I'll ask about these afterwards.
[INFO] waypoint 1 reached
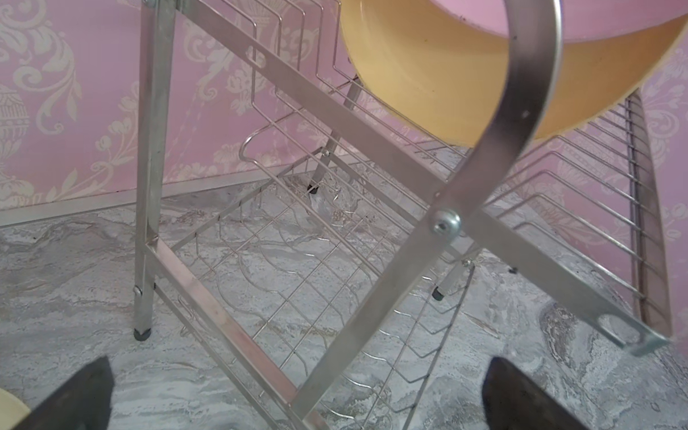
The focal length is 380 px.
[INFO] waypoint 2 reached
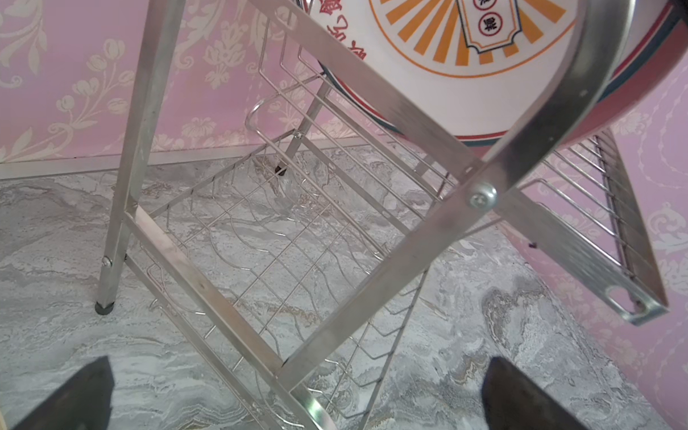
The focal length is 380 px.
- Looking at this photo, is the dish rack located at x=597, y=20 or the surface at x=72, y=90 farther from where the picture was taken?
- That's the surface at x=72, y=90.
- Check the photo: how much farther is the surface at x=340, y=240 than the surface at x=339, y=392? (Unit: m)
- By about 0.138 meters.
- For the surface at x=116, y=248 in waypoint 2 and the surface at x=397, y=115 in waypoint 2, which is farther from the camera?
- the surface at x=116, y=248 in waypoint 2
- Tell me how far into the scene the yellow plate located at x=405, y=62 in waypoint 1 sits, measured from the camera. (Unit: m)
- About 0.256 meters from the camera.
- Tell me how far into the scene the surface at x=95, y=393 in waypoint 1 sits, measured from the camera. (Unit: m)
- Roughly 0.085 meters.
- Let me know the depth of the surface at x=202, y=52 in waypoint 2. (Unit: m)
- The camera is 0.430 meters from the surface at x=202, y=52 in waypoint 2.
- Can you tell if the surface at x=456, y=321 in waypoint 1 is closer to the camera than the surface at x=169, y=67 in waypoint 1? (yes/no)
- No
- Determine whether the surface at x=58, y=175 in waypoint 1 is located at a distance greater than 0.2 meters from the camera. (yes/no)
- Yes
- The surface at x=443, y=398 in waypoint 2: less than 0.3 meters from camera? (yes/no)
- No
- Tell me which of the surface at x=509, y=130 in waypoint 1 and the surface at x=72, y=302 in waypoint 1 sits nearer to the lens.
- That would be the surface at x=509, y=130 in waypoint 1.
